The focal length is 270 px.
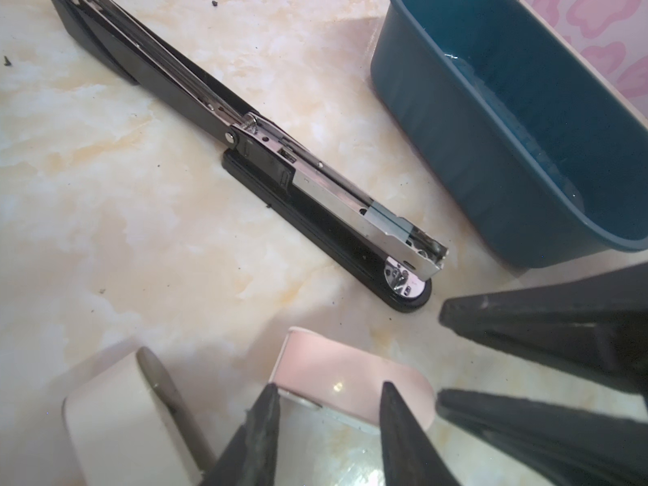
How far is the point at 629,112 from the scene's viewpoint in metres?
0.217

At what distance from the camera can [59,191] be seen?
143 millimetres

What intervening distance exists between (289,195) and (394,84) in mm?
132

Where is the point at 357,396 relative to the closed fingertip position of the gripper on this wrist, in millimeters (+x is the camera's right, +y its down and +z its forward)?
(12, 6, 12)

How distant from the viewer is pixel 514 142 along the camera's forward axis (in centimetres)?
15.6

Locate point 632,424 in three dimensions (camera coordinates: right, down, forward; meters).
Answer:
(0.070, 0.039, 0.061)

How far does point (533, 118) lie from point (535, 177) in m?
0.168

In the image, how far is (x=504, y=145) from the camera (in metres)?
0.162

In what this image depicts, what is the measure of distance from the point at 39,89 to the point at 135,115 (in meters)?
0.051

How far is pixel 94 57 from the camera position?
0.590ft

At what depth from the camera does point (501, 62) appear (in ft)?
0.900

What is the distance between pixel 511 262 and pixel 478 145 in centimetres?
8.8

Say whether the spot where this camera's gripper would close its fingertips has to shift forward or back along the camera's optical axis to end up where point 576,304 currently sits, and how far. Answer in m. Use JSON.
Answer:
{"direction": "back", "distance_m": 0.021}

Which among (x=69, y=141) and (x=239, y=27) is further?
(x=239, y=27)

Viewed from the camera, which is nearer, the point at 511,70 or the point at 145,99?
the point at 145,99

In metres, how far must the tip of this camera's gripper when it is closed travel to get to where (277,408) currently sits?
0.017

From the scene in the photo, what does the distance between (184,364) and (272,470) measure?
2.65 inches

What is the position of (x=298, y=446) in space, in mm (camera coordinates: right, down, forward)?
(-12, 88, 127)

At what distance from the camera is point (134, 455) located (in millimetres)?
84

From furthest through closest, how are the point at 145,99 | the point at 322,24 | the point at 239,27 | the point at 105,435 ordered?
the point at 322,24, the point at 239,27, the point at 145,99, the point at 105,435

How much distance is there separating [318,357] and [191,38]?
238 mm

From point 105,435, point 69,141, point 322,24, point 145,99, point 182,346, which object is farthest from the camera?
point 322,24

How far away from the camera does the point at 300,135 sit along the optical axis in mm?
202

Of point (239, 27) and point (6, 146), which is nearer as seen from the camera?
point (6, 146)

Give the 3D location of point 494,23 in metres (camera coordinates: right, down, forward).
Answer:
(0.170, -0.204, 0.267)

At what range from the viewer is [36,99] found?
0.520 ft

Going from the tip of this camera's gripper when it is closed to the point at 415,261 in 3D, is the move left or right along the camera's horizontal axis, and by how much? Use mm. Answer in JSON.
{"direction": "right", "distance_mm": 49}
